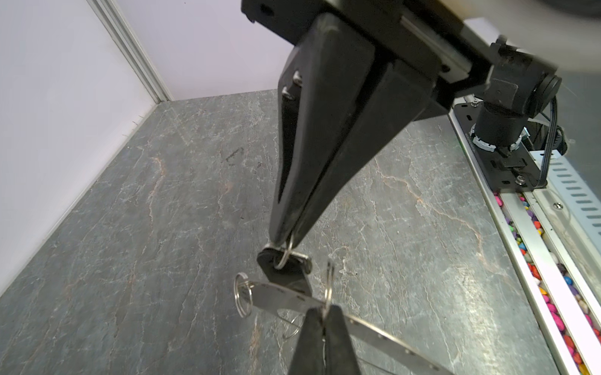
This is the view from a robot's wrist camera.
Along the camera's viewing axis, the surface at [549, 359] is 0.225 m out.
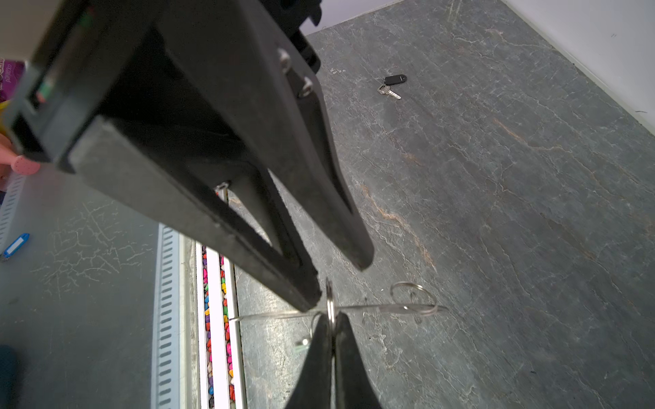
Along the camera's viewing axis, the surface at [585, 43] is 0.438 m out.
